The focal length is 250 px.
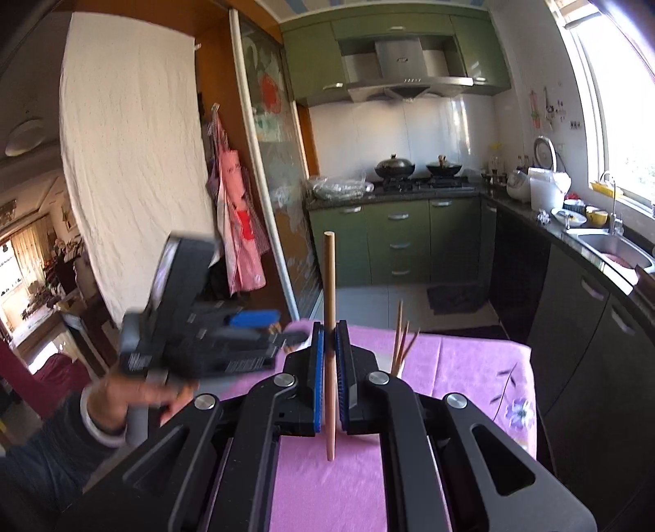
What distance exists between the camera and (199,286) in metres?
0.161

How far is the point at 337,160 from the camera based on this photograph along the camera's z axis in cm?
209.0

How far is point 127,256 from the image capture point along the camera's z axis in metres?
0.752

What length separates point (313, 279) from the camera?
6.445 feet

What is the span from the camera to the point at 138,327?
0.451 ft

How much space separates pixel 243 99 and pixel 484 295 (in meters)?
2.001

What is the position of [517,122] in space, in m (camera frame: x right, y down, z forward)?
(1.504, -1.157, 1.277)

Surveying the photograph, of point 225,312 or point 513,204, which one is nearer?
point 225,312

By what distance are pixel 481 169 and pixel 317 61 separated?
165.2cm

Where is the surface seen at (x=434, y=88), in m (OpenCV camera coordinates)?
(0.833, -1.385, 1.422)

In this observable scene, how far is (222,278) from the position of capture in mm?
2275

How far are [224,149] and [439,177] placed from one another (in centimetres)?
159.0

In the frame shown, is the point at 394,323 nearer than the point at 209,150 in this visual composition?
No

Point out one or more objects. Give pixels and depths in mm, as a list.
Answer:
- small table (483, 368): 396 mm

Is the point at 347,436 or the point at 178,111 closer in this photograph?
the point at 347,436

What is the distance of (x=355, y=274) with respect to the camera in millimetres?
2000

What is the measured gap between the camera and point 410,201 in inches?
64.24

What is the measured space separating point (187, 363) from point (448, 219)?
181.1 centimetres
